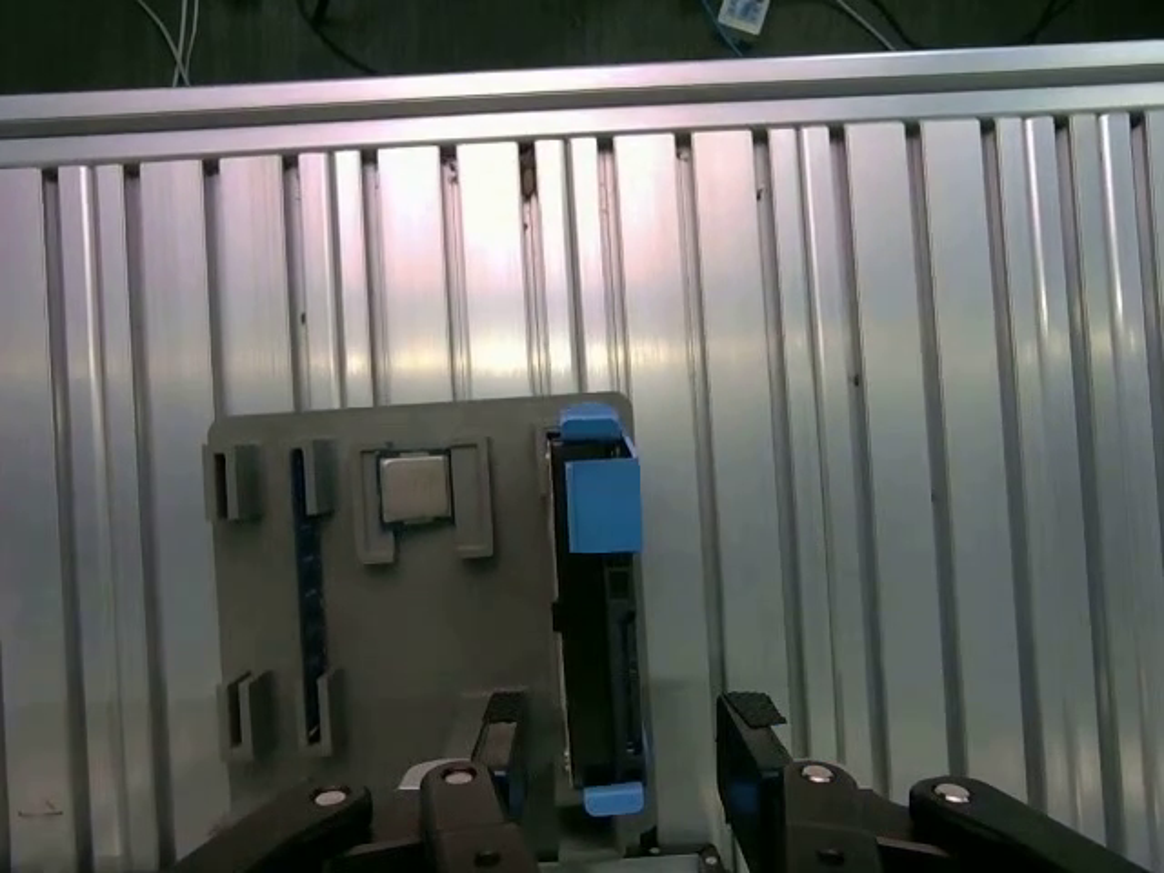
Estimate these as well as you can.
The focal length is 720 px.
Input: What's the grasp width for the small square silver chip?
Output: 1.2 in
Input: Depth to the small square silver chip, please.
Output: 13.5 in
